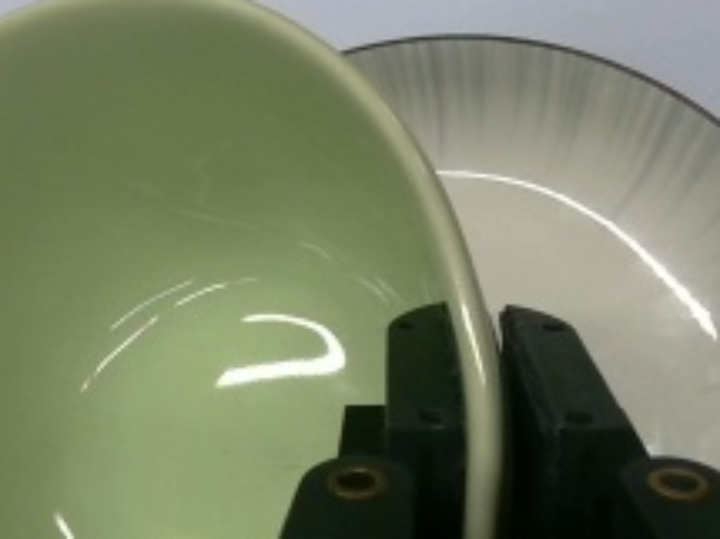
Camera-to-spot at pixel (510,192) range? roughly 17.6 cm
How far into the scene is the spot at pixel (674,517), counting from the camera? roughly 5.8 cm
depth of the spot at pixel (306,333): roughly 13.1 cm
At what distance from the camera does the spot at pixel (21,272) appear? roughly 11.6 cm
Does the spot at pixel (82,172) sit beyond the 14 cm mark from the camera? no
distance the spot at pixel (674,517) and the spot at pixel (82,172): roughly 9.0 cm
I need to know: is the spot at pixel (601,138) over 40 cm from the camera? no
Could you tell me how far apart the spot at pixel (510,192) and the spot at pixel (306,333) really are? roughly 7.1 cm
